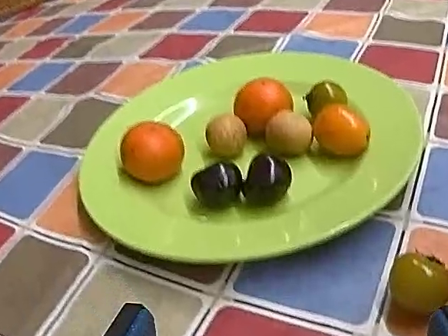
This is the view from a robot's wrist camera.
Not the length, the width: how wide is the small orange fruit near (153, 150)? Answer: ~3.9 cm
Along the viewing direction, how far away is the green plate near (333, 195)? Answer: ~25.2 cm
